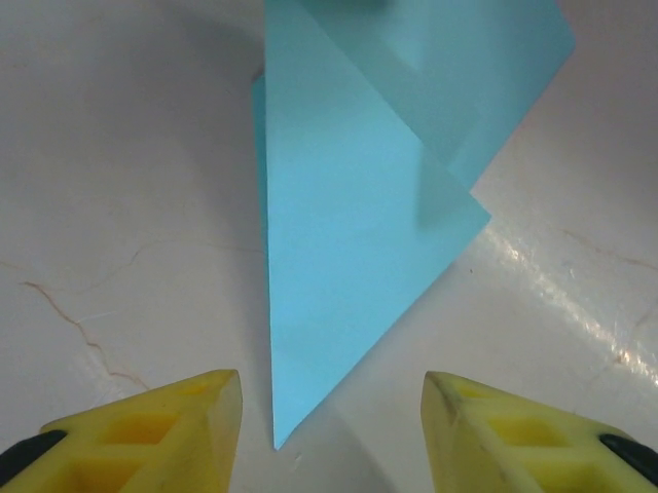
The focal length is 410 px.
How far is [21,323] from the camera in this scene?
138mm

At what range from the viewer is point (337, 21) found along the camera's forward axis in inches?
5.03

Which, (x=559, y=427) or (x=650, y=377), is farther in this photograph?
(x=650, y=377)

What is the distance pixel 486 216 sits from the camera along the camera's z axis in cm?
14.0

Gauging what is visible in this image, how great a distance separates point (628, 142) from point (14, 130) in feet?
0.812

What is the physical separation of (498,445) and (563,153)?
13.0cm

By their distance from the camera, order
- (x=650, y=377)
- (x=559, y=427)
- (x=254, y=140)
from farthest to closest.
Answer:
1. (x=254, y=140)
2. (x=650, y=377)
3. (x=559, y=427)

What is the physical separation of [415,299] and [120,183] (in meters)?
0.120

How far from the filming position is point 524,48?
0.167 meters

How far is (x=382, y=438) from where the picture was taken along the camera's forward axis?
0.393ft

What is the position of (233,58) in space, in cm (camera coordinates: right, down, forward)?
(-4.1, -8.3, 17.7)

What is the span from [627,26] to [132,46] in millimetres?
220

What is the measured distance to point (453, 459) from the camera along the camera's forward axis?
0.238 feet

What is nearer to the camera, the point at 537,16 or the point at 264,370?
the point at 264,370

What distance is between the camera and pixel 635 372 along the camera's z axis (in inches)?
4.86

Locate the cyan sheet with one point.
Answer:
(350, 257)

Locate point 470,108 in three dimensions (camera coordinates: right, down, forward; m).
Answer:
(0.055, -0.053, 0.155)

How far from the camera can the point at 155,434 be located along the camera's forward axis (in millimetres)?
73
